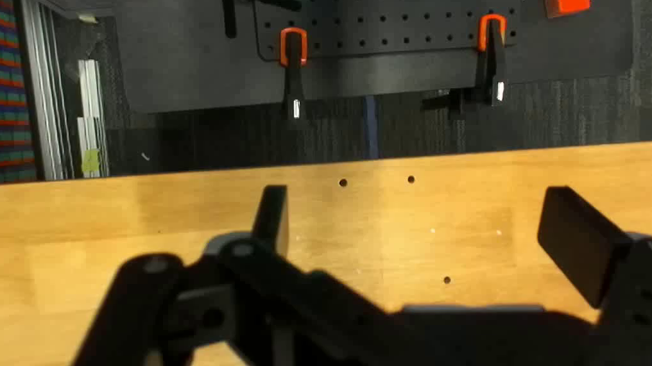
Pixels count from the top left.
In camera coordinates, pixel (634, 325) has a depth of 8.2cm.
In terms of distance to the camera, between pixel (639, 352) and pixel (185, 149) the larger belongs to pixel (185, 149).
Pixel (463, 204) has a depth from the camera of 55.9cm.
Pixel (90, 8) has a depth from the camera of 121.7cm.
